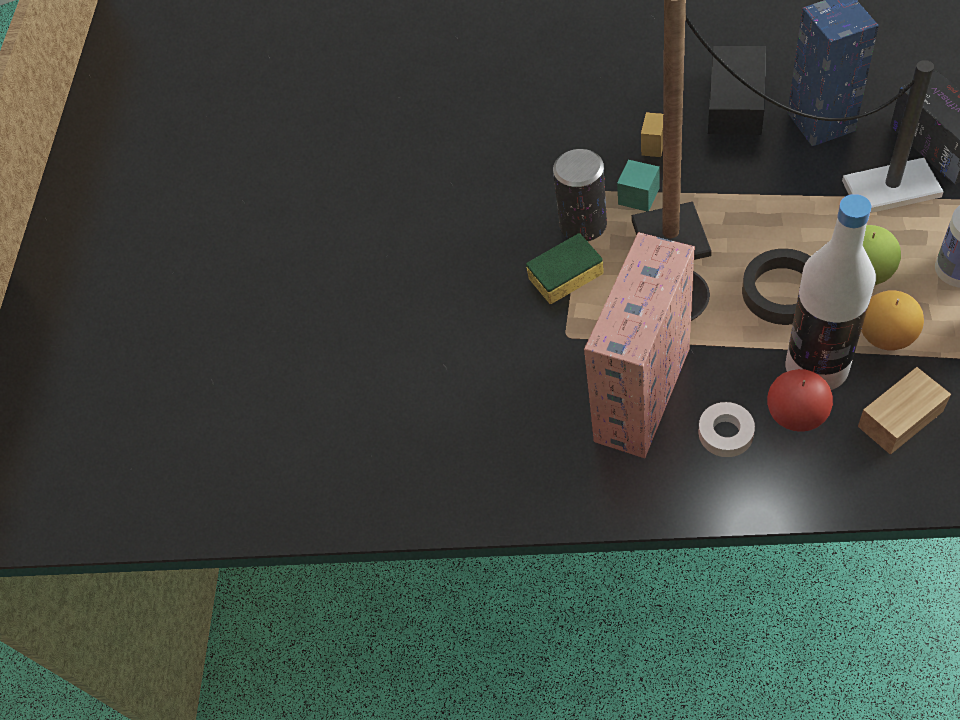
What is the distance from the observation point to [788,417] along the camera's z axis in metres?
1.22

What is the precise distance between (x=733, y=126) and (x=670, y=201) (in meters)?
0.23

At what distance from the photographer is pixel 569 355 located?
1362 mm

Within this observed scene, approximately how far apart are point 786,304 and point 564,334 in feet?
0.94

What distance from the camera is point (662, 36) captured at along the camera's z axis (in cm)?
165.7

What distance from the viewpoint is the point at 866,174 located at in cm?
143.3

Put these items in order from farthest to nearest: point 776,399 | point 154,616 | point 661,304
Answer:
point 154,616
point 776,399
point 661,304

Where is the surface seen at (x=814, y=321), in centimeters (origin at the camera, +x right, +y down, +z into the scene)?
(37.3, -4.3, 117.3)

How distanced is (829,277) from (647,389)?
8.88 inches

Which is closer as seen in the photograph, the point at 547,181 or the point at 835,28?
the point at 835,28

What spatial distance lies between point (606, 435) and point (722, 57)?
637mm

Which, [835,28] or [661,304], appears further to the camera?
[835,28]

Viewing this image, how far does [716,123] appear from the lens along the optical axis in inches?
59.54

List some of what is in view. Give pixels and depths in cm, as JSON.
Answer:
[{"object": "can", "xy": [580, 193], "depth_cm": 136.9}]

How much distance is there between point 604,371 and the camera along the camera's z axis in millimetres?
1135

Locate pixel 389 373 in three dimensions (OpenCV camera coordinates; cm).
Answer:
(-11.9, 1.8, 138.6)

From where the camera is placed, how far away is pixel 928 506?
3.895 ft

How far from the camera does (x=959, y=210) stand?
4.169 feet
